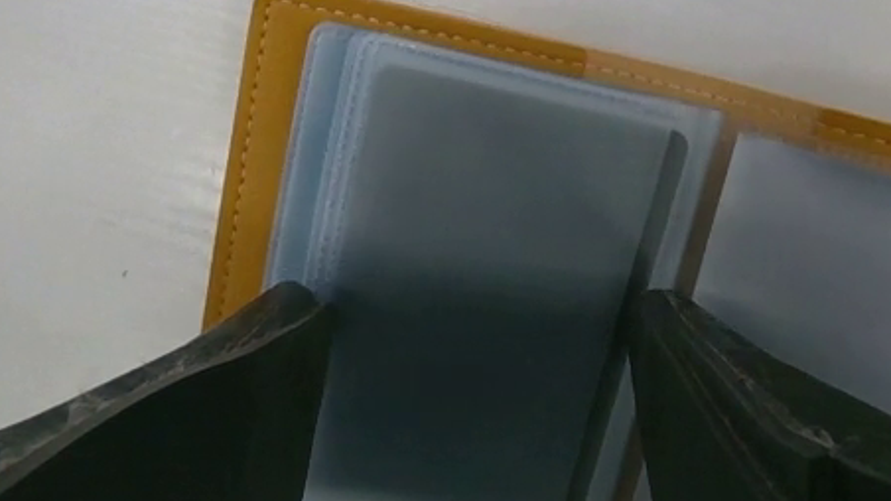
gripper lateral delta to the card holder at <489, 176>: 0.2cm right
approach-axis distance from the gripper tips to the card holder at <489, 176>: 1.7cm
